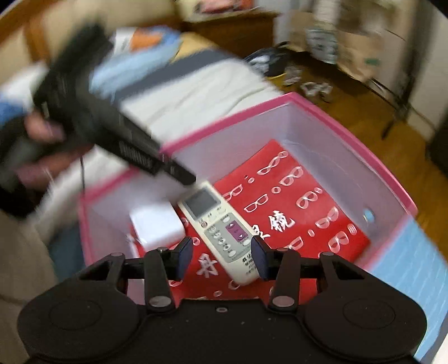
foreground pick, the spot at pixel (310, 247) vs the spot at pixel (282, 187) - the spot at pixel (310, 247)
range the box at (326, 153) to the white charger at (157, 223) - 24.2cm
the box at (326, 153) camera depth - 24.8cm
